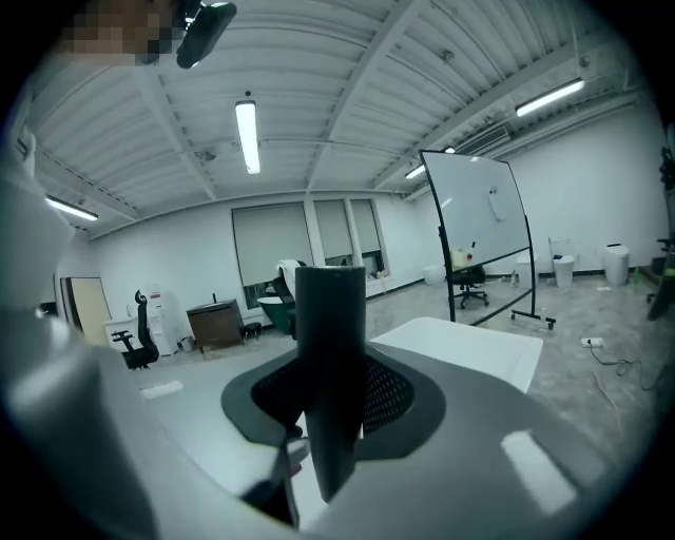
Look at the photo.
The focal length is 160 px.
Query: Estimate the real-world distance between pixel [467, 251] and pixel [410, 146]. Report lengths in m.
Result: 2.67
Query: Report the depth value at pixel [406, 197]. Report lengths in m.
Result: 4.25
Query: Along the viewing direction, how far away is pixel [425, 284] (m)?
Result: 4.06
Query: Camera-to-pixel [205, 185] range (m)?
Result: 2.02
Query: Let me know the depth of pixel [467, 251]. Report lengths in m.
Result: 0.84
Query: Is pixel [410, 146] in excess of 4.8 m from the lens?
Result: no
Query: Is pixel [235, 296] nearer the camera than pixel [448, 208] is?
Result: no
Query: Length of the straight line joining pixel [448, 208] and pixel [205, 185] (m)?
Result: 3.25
